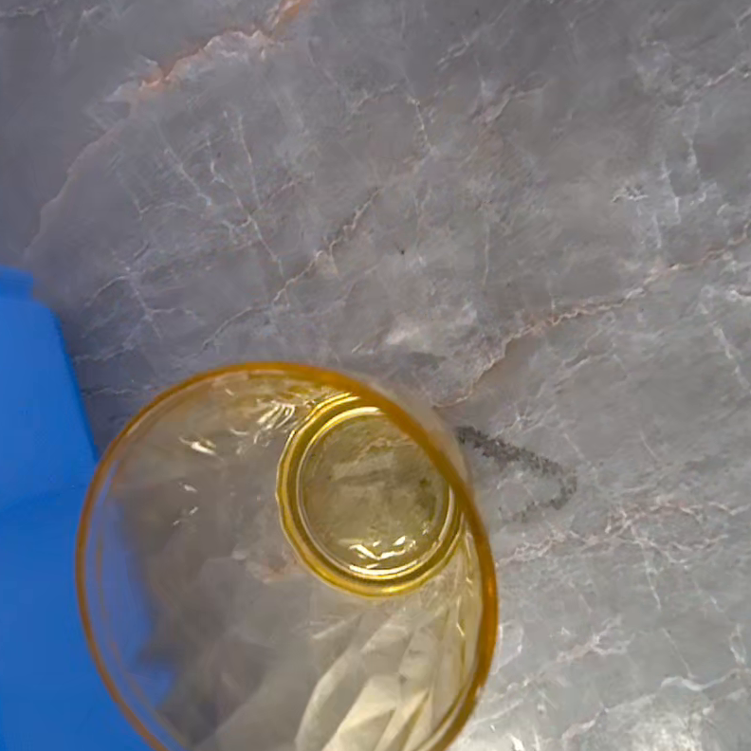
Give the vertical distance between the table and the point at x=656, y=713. 0 centimetres
